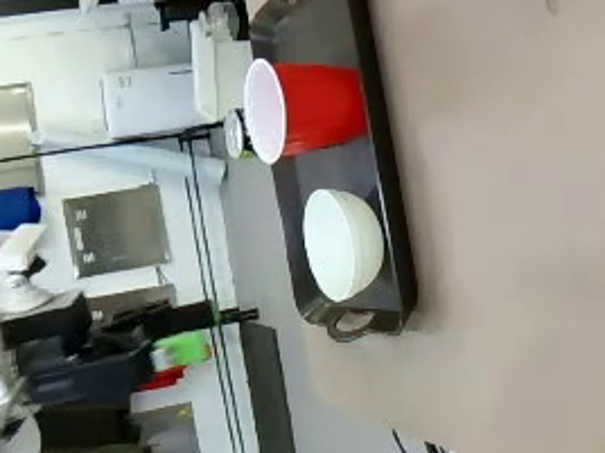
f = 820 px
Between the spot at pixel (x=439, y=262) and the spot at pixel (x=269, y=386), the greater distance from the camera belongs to the spot at pixel (x=269, y=386).
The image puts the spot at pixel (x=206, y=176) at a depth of 4.37 m.
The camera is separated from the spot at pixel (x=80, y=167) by 4.11 m.
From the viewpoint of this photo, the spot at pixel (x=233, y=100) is 3.56 m away.
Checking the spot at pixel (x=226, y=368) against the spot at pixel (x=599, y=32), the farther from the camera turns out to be the spot at pixel (x=226, y=368).
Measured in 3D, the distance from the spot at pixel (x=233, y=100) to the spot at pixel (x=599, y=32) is 3.14 m.
